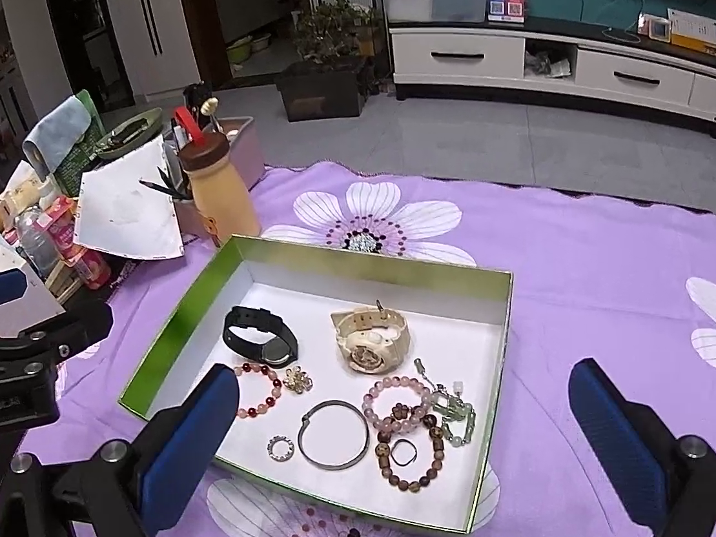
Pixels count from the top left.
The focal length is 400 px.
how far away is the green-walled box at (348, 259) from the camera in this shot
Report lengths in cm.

around 35.4 cm

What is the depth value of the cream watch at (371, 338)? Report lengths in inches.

around 12.4 in

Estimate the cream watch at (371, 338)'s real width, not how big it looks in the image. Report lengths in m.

around 0.061 m

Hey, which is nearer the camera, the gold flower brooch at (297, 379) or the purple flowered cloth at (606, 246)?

the gold flower brooch

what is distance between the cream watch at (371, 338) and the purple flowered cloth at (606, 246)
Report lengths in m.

around 0.301 m

